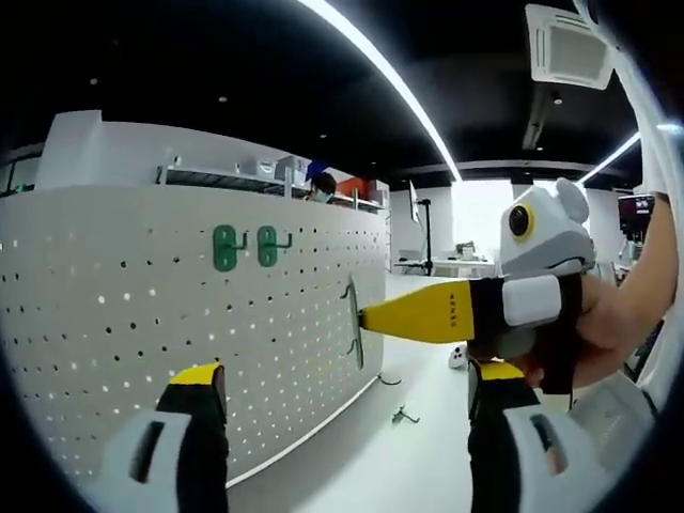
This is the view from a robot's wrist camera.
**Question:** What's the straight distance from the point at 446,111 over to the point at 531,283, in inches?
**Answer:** Best guess: 141.5 inches.

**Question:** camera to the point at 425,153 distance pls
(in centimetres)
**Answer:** It's 394.0 centimetres away.

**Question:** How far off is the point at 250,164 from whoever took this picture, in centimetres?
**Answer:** Looks like 248.3 centimetres.

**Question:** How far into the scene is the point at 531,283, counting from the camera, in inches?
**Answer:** The point at 531,283 sits about 3.0 inches away.

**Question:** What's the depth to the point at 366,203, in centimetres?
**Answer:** Maybe 413.7 centimetres.

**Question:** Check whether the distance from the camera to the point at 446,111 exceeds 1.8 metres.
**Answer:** yes

